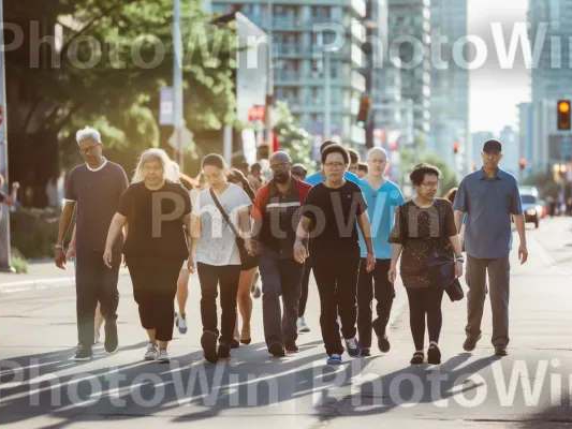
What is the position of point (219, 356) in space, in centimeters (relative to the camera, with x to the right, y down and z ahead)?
(-57, 121, 1167)

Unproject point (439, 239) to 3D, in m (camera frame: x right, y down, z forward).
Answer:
(1.29, 0.21, 11.52)

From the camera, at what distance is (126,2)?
39313 millimetres

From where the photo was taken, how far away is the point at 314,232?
11342mm

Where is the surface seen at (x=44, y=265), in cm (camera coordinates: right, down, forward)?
(-498, 105, 2836)

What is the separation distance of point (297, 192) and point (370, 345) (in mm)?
1509

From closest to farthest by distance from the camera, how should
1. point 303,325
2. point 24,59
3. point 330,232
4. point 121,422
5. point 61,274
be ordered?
point 121,422 → point 330,232 → point 303,325 → point 61,274 → point 24,59

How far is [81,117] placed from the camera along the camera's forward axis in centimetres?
3982

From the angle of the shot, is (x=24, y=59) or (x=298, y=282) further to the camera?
(x=24, y=59)

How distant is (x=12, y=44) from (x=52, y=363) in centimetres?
2802

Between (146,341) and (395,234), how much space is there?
2.97m

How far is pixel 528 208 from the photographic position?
6436 cm

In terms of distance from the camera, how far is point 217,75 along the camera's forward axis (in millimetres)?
42390

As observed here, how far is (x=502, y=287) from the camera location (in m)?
12.2

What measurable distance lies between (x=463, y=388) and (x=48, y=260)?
22.1 metres

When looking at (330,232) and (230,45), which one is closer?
(330,232)

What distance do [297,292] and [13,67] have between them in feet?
88.8

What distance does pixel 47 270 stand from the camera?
86.1 feet

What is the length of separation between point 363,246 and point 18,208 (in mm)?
22439

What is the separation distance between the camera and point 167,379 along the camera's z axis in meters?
10.2

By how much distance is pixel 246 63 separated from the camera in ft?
236

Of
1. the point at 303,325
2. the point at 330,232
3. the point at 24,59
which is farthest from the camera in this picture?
the point at 24,59
